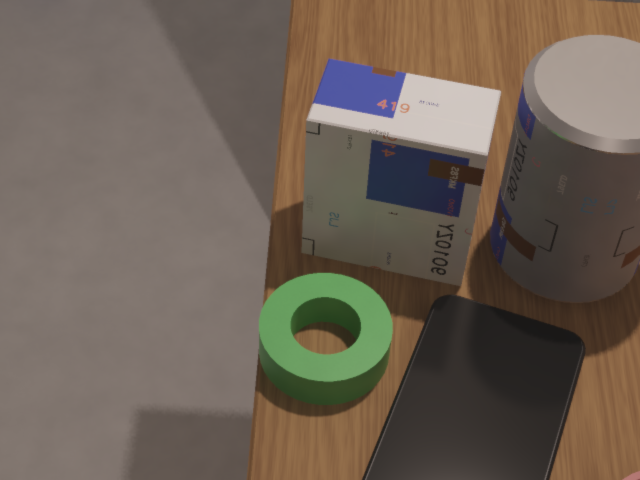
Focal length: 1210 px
Identify the one closer to the camera: pixel (53, 400) or the box located at (395, 169).

the box located at (395, 169)

What distance is there between the box located at (395, 169) and the can located at (573, 173)?

3.0 in

Could you work out the distance between pixel (495, 176) and pixel (53, 400)?

29.1 in

Does the can located at (573, 173) fall at a range of less than 9 in from the camera?

no

Report the point-to-point distance between pixel (139, 91) and pixel (289, 351).

41.8 in

Which of pixel (195, 445) and pixel (289, 351) is at the front, depth-wise?

pixel (289, 351)

Under 50 in from the camera, pixel (139, 91)?

no

